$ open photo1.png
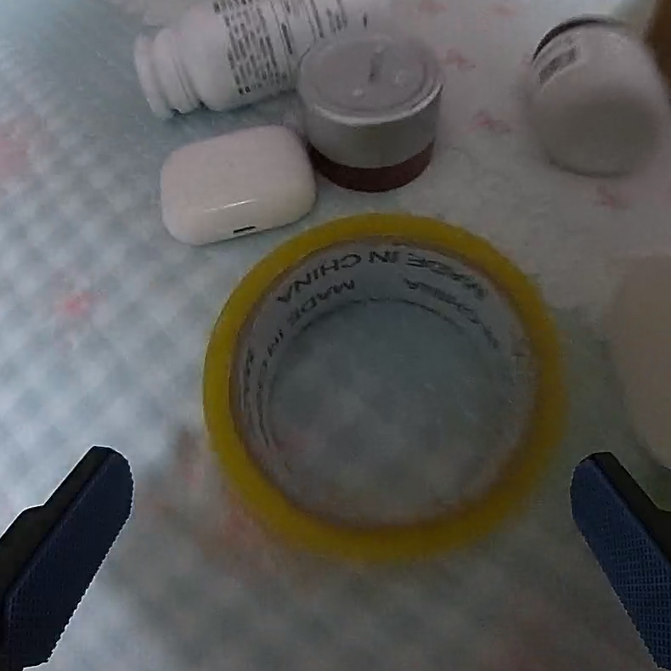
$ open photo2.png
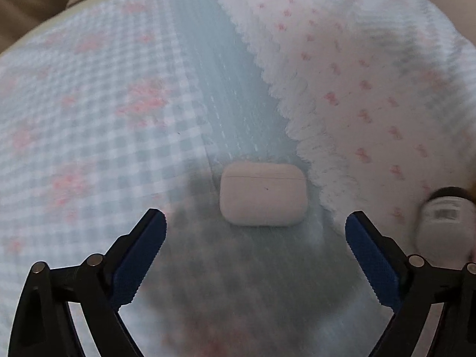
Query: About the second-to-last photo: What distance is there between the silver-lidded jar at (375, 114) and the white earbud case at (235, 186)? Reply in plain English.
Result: The 3D distance between the silver-lidded jar at (375, 114) and the white earbud case at (235, 186) comes to 5.6 centimetres.
